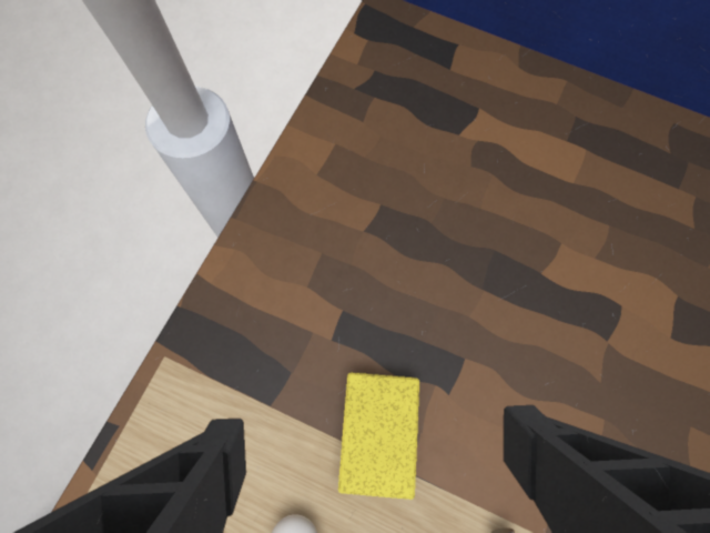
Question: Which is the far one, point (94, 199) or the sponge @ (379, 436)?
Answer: point (94, 199)

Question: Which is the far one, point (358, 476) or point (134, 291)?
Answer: point (134, 291)

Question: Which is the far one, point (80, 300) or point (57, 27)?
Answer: point (57, 27)

